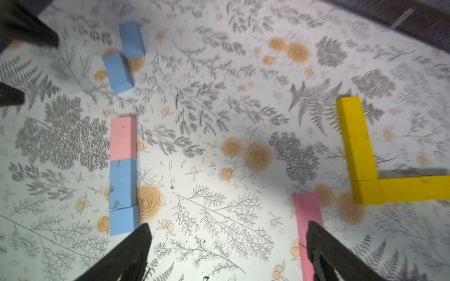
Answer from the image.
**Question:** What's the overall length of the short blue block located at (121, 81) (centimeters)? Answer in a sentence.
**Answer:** In the real world, the longest dimension of the short blue block located at (121, 81) is about 6.5cm.

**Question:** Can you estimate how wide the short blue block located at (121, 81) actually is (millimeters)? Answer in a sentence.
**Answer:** To fit around the short blue block located at (121, 81), the fingers should spread 33mm.

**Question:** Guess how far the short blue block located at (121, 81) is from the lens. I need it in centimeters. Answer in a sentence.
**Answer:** The short blue block located at (121, 81) appears at a camera distance of 25.3cm.

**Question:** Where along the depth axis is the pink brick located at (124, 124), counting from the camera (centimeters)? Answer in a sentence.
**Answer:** Relative to the camera, the pink brick located at (124, 124) sits at a depth of 23.6cm.

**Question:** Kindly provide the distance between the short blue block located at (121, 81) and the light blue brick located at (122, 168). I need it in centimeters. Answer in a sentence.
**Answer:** Taking depth into account, the short blue block located at (121, 81) and the light blue brick located at (122, 168) are 13.2cm apart.

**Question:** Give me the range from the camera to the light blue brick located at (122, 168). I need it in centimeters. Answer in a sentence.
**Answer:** In camera coordinates, the light blue brick located at (122, 168) has a depth of 22.0cm.

